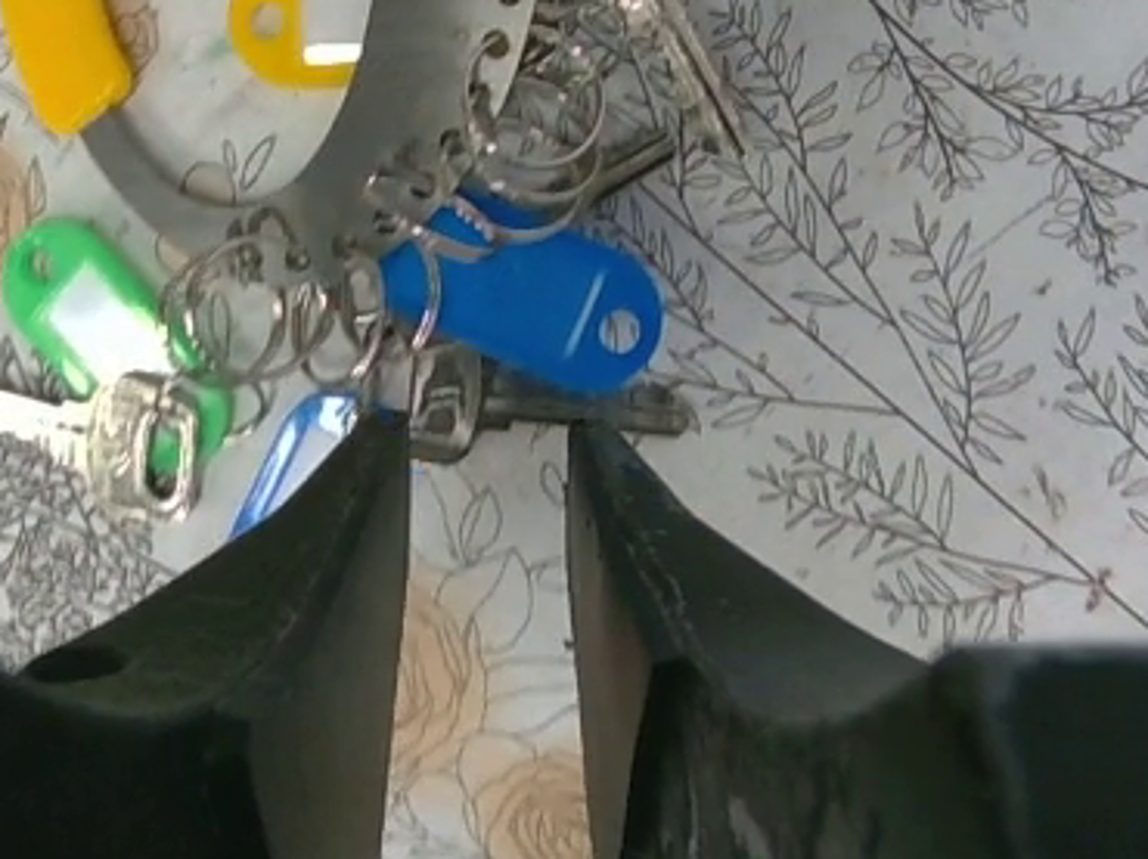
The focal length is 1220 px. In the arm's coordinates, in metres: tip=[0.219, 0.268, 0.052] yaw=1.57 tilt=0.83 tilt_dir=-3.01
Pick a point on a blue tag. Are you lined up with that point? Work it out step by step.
Blue tag: pixel (529, 305)
Spot straight below the gripper: (529, 399)
Offset right in the image ~ 0.001 m
Offset up in the image ~ 0.016 m
Image right, in the arm's axes = (cos(yaw), sin(yaw)) = (cos(1.57), sin(1.57)) = (0.001, 1.000)
Image up, in the arm's axes = (-sin(yaw), cos(yaw)) = (-1.000, 0.001)
Move = offset right * image right + offset up * image up = 0.001 * (0.001, 1.000) + 0.016 * (-1.000, 0.001) = (-0.016, 0.001) m
Target = tip + move = (0.219, 0.268) + (-0.016, 0.001) = (0.203, 0.269) m
Distance to move = sqrt((-0.016)**2 + 0.001**2) = 0.016 m
Lined up (within 0.02 m)? 0.016 < 0.02, so yes
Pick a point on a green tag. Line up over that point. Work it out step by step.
Green tag: pixel (85, 314)
Spot straight below the gripper: (529, 399)
Offset right in the image ~ -0.075 m
Offset up in the image ~ 0.013 m
Image right, in the arm's axes = (cos(yaw), sin(yaw)) = (cos(1.57), sin(1.57)) = (0.001, 1.000)
Image up, in the arm's axes = (-sin(yaw), cos(yaw)) = (-1.000, 0.001)
Move = offset right * image right + offset up * image up = -0.075 * (0.001, 1.000) + 0.013 * (-1.000, 0.001) = (-0.013, -0.075) m
Target = tip + move = (0.219, 0.268) + (-0.013, -0.075) = (0.206, 0.193) m
Distance to move = sqrt((-0.013)**2 + (-0.075)**2) = 0.076 m
Lined up to begin with (within 0.02 m)? 0.076 >= 0.02, so no
